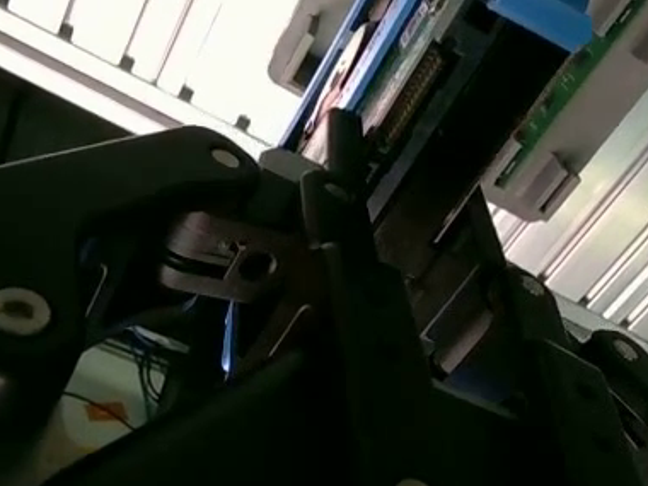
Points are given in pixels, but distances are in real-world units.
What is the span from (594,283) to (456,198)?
39.0 centimetres

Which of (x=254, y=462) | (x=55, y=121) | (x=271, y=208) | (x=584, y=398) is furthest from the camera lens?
(x=55, y=121)

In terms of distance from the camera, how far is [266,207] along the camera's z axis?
11.4 centimetres

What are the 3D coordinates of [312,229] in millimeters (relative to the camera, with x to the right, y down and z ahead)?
(-2, -2, 105)

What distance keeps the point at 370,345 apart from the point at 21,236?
0.044 metres

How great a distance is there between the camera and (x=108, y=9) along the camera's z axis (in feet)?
1.328

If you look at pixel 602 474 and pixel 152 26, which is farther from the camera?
pixel 152 26

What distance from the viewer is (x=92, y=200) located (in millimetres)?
90

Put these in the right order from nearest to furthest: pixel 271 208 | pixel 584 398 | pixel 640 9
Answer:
pixel 584 398 < pixel 271 208 < pixel 640 9

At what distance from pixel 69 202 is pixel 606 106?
390 mm

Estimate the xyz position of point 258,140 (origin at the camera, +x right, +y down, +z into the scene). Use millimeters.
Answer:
(-43, -67, 442)

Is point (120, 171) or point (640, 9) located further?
point (640, 9)

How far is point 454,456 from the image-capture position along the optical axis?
0.265ft

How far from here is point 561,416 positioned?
8.8 cm

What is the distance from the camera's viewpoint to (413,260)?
0.142 metres

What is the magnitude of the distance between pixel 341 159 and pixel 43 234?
6.3cm

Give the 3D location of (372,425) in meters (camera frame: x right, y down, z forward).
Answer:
(0.005, 0.020, 0.074)

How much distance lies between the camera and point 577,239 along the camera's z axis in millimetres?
467

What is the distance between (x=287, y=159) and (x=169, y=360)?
1.275 meters

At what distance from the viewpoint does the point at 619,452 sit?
86 millimetres

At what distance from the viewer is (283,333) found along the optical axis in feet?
0.328

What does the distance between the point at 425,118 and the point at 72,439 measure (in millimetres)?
88

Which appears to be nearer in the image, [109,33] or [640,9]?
[640,9]
